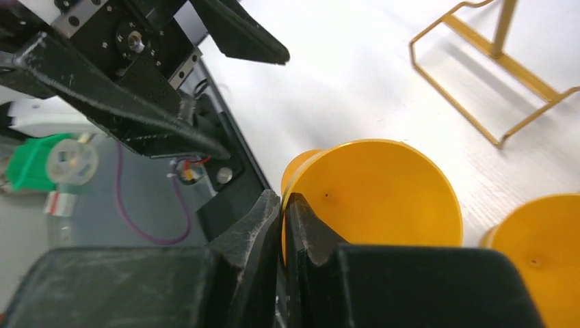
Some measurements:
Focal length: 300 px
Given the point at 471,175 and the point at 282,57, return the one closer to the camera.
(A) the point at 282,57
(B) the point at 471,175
(A)
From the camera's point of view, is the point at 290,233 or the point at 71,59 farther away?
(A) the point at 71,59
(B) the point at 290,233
(A)
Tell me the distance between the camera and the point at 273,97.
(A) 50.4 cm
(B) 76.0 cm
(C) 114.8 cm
(A)
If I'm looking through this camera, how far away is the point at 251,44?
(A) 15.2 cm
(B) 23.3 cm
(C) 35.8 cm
(B)
